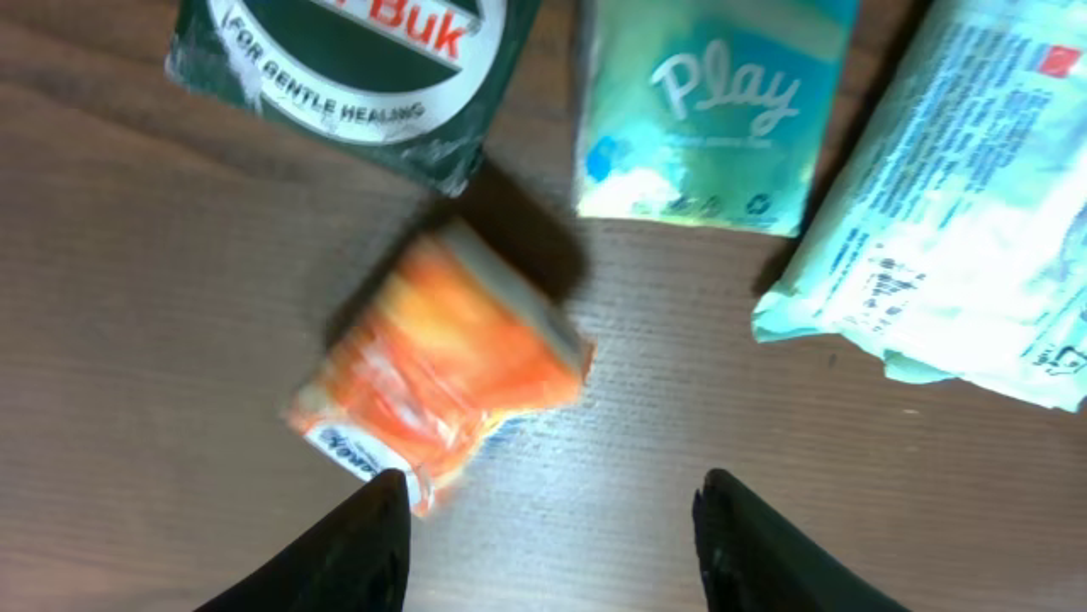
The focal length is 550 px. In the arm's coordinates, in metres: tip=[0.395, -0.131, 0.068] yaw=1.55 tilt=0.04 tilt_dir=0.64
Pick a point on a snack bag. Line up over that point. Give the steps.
Snack bag: at (462, 356)
Spot straight below the gripper: (538, 359)
Gap right in the picture: about -0.018 m
Gap up in the picture: about 0.003 m
Picture right, in the arm's axes = (cos(yaw), sin(yaw)) = (cos(1.55), sin(1.55)) = (0.021, 1.000)
Picture up, in the arm's axes = (-sin(yaw), cos(yaw)) = (-1.000, 0.021)
Move = gap right * picture right + gap up * picture up = -0.018 * (0.021, 1.000) + 0.003 * (-1.000, 0.021) = (-0.003, -0.018) m
Goal = tip + move = (0.395, -0.131) + (-0.003, -0.018) = (0.392, -0.149) m
Length of the move = sqrt((-0.003)^2 + (-0.018)^2) = 0.018 m
Lined up already (within 0.02 m)? 0.018 < 0.02, so yes
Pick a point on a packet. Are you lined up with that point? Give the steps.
Packet: at (379, 73)
Spot straight below the gripper: (538, 359)
Gap right in the picture: about -0.031 m
Gap up in the picture: about 0.064 m
Picture right, in the arm's axes = (cos(yaw), sin(yaw)) = (cos(1.55), sin(1.55)) = (0.021, 1.000)
Picture up, in the arm's axes = (-sin(yaw), cos(yaw)) = (-1.000, 0.021)
Move = gap right * picture right + gap up * picture up = -0.031 * (0.021, 1.000) + 0.064 * (-1.000, 0.021) = (-0.065, -0.030) m
Goal = tip + move = (0.395, -0.131) + (-0.065, -0.030) = (0.330, -0.161) m
Length of the move = sqrt((-0.065)^2 + (-0.030)^2) = 0.072 m
Lined up (within 0.02 m)? 0.072 >= 0.02, so no
